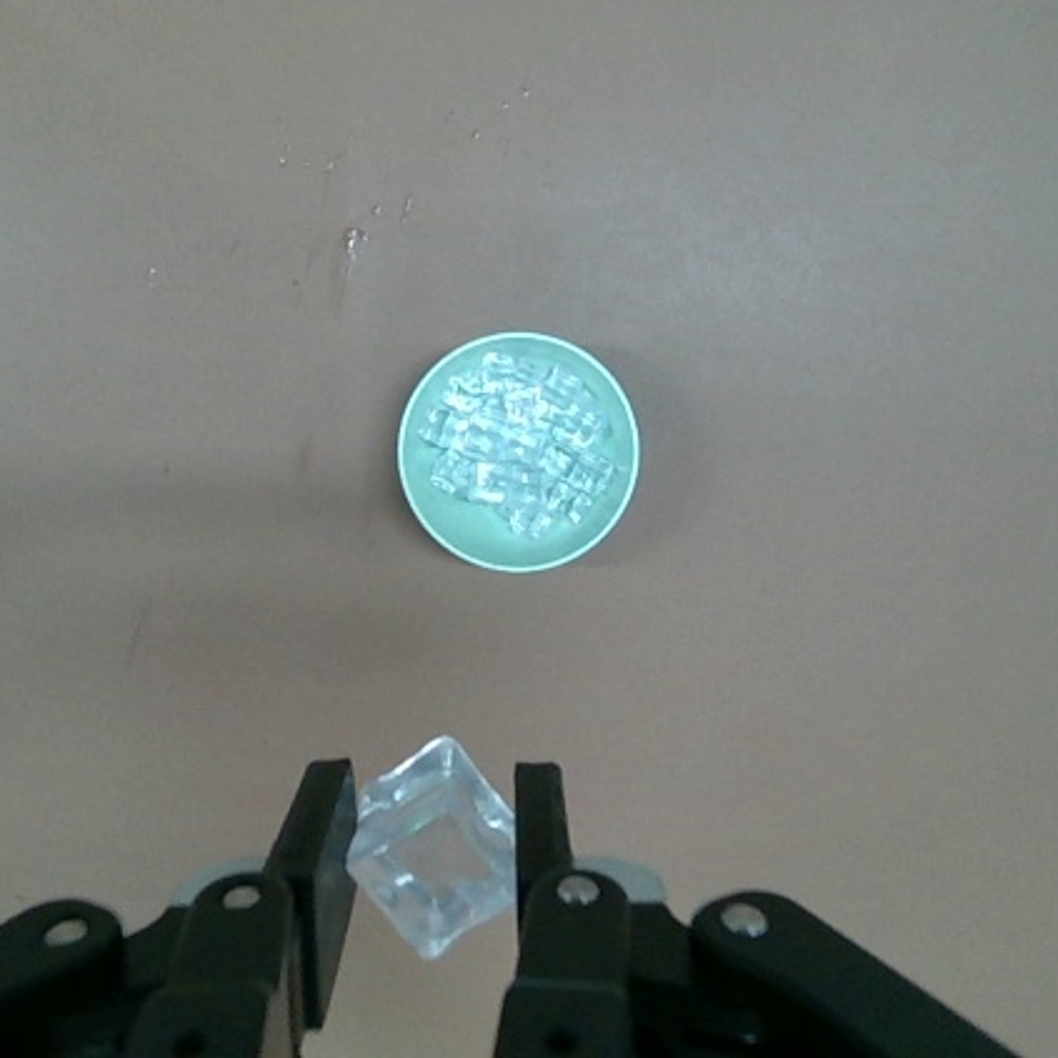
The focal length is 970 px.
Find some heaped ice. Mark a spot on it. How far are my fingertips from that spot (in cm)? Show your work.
Where the fingertips would meet: at (432, 814), depth ≈ 16.4 cm
Heaped ice: at (518, 446), depth ≈ 56.9 cm
Forward = object depth − fingertip depth = 56.9 − 16.4 = 40.5 cm
Right of the fingertips ≈ 2.4 cm
Down from the fingertips ≈ -6.9 cm
Total distance = √(forward² + right² + down²) = √(40.5² + 2.4² + (-6.9)²) = 41.2 cm
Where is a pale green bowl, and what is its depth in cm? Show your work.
Position in the image: (481, 529)
Opposite edges: (398, 452), (639, 452)
Apparent span = 639 − 398 = 241 px
Physical span ≈ 13.7 cm
Depth = focal length × physical span / apparent span = 970 × 13.7 / 241 = 55.1 cm
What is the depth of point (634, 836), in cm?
62.0
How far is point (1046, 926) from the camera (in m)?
0.619
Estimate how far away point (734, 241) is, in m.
0.574
